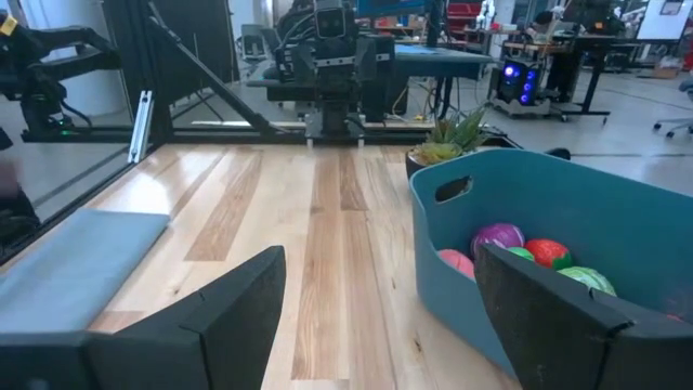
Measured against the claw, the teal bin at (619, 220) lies right.
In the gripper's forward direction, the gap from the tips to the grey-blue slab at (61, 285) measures 18.1 cm.
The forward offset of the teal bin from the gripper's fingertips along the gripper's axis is 20.1 cm.
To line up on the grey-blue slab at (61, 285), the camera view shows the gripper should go down.
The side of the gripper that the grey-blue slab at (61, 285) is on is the left.
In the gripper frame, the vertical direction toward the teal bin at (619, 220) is down.
